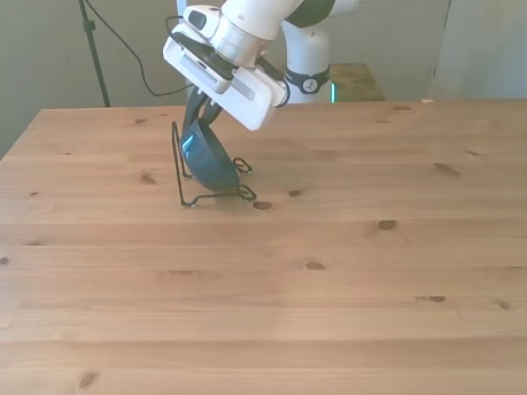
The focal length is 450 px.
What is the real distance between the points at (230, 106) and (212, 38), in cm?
10.2
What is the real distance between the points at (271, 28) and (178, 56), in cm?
16.2
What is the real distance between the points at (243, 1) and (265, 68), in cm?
9.8
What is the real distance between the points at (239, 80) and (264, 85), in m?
0.042
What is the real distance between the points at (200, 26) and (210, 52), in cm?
3.8
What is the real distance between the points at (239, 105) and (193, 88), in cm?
8.8
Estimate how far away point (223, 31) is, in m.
0.611
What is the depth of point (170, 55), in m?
0.698
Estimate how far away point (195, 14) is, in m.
0.639
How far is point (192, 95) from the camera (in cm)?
70.5
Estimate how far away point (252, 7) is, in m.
0.584
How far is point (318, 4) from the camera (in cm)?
66.9
